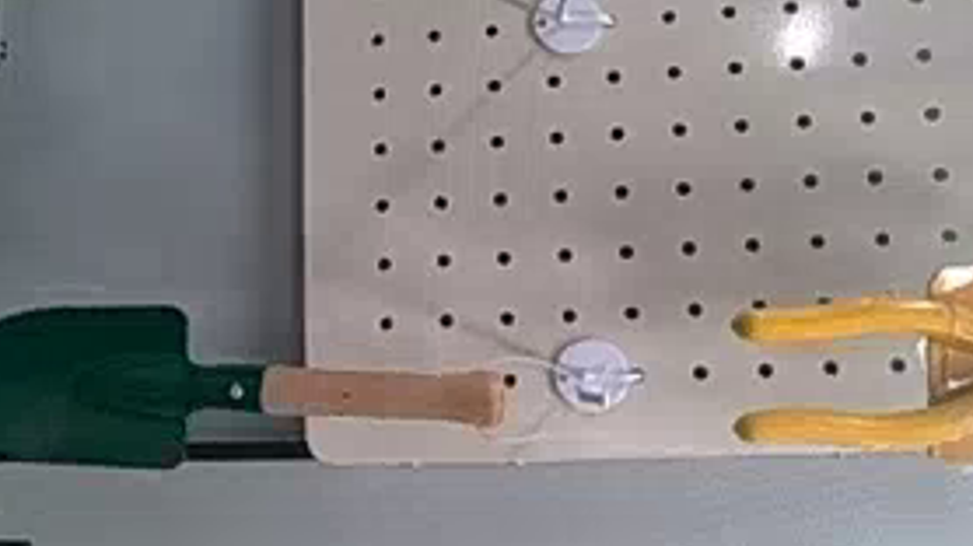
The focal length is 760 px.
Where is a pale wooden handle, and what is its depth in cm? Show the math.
Location: (453, 397)
Endpoints: (263, 394), (501, 399)
Size in the image = √((501 − 263)² + (399 − 394)²) = 238 px
Actual size ≈ 8.7 cm
Depth = focal length × actual size ÷ size in the image = 760 × 8.7 ÷ 238 = 27.8 cm
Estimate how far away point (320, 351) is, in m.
0.37
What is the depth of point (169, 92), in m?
0.43
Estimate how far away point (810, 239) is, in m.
0.35
